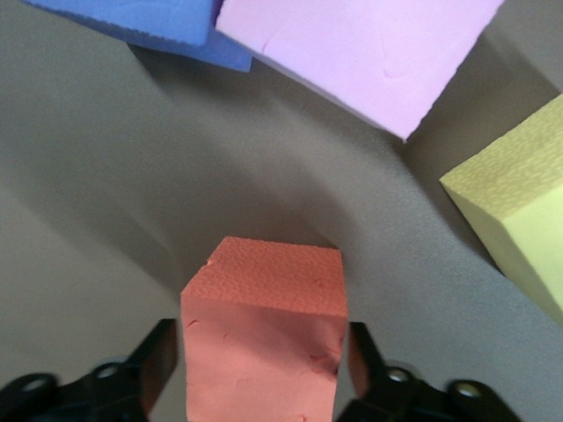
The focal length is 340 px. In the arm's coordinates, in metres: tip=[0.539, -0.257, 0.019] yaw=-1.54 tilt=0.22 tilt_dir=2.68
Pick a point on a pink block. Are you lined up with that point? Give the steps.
Pink block: at (369, 43)
Spot straight below the gripper: (262, 343)
Gap right in the picture ≈ 0.040 m
Gap up in the picture ≈ 0.124 m
Picture right, in the arm's axes = (cos(yaw), sin(yaw)) = (cos(-1.54), sin(-1.54)) = (0.031, -1.000)
Picture up, in the arm's axes = (-sin(yaw), cos(yaw)) = (1.000, 0.031)
Move = gap right × picture right + gap up × picture up = 0.040 × (0.031, -1.000) + 0.124 × (1.000, 0.031) = (0.125, -0.036) m
New position = tip + move = (0.539, -0.257) + (0.125, -0.036) = (0.664, -0.293) m
Distance to move = √(0.125² + (-0.036)²) = 0.130 m
Lined up (within 0.02 m)? 0.130 ≥ 0.02, so no
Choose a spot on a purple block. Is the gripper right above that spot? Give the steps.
Purple block: at (133, 25)
Spot straight below the gripper: (262, 343)
Gap right in the picture ≈ -0.027 m
Gap up in the picture ≈ 0.132 m
Picture right, in the arm's axes = (cos(yaw), sin(yaw)) = (cos(-1.54), sin(-1.54)) = (0.031, -1.000)
Picture up, in the arm's axes = (-sin(yaw), cos(yaw)) = (1.000, 0.031)
Move = gap right × picture right + gap up × picture up = -0.027 × (0.031, -1.000) + 0.132 × (1.000, 0.031) = (0.131, 0.031) m
New position = tip + move = (0.539, -0.257) + (0.131, 0.031) = (0.670, -0.226) m
Distance to move = √(0.131² + 0.031²) = 0.135 m
Lined up (within 0.02 m)? 0.135 ≥ 0.02, so no
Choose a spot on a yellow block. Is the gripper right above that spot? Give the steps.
Yellow block: at (519, 229)
Spot straight below the gripper: (262, 343)
Gap right in the picture ≈ 0.086 m
Gap up in the picture ≈ 0.071 m
Picture right, in the arm's axes = (cos(yaw), sin(yaw)) = (cos(-1.54), sin(-1.54)) = (0.031, -1.000)
Picture up, in the arm's axes = (-sin(yaw), cos(yaw)) = (1.000, 0.031)
Move = gap right × picture right + gap up × picture up = 0.086 × (0.031, -1.000) + 0.071 × (1.000, 0.031) = (0.074, -0.084) m
New position = tip + move = (0.539, -0.257) + (0.074, -0.084) = (0.613, -0.341) m
Distance to move = √(0.074² + (-0.084)²) = 0.112 m
Lined up (within 0.02 m)? 0.112 ≥ 0.02, so no
